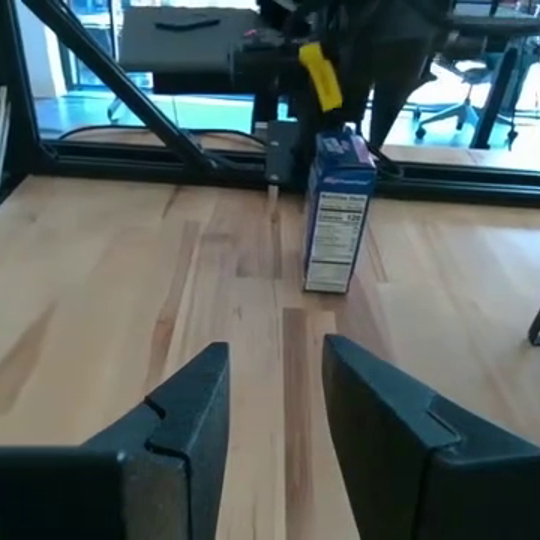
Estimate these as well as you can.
the box at [342, 165] grip opening (millimetres) = 47
the box at [342, 165] longest visible dimension (millimetres) = 139
